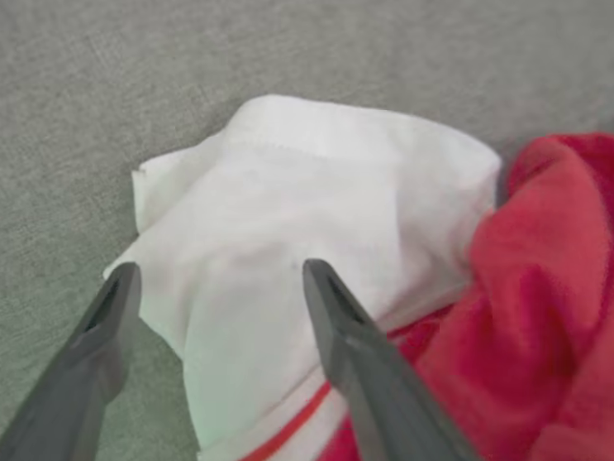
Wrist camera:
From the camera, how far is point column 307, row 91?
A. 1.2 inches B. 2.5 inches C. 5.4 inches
C.
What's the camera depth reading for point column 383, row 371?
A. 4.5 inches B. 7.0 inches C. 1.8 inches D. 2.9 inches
D.
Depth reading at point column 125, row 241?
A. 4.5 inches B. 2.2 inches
A.
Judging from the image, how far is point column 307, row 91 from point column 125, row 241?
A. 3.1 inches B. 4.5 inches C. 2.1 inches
A.
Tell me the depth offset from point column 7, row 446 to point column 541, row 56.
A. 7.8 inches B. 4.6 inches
B.
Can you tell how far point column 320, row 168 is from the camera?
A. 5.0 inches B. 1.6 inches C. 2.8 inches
A.
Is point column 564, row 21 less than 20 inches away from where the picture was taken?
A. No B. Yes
B.
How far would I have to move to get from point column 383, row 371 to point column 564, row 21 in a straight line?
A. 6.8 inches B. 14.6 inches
A.
